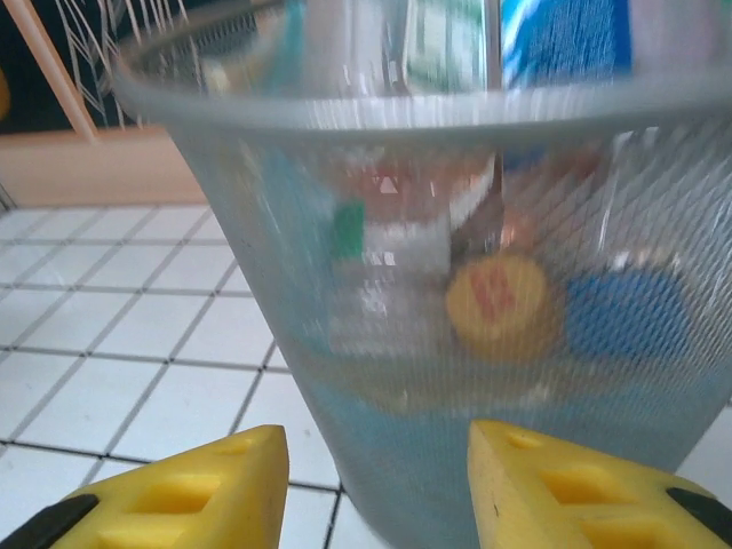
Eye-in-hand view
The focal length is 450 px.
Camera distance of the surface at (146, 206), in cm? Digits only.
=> 71.6
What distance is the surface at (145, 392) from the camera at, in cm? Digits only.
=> 40.9
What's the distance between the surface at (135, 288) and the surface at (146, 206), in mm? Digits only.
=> 228
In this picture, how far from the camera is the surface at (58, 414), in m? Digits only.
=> 0.403
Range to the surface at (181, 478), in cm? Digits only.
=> 7.0
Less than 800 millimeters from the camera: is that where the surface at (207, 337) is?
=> yep
